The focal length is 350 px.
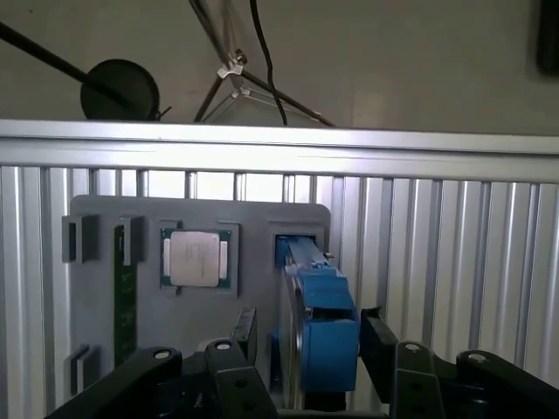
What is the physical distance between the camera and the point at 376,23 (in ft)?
3.444

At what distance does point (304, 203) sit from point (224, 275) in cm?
8.3

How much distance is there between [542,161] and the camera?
280mm

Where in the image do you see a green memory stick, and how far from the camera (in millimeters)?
[125,292], 261 millimeters

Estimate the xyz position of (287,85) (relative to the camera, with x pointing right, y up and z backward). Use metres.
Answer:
(0.026, 0.394, -1.052)

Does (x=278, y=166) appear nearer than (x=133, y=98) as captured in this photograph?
Yes

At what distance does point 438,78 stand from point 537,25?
34.2 cm

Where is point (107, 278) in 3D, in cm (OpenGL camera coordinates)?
(-13.4, -5.1, -26.9)

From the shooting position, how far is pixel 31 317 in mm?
281

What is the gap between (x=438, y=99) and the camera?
1.058 m

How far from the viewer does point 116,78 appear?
101.1cm

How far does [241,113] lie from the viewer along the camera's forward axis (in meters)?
1.032

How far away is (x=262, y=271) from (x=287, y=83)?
2.949 ft

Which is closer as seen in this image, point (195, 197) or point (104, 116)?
point (195, 197)

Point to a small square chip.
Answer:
(196, 258)

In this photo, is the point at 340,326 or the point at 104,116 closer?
the point at 340,326

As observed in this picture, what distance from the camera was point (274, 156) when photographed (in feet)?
0.905

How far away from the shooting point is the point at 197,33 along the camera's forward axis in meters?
1.048

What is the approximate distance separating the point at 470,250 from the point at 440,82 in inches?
37.44
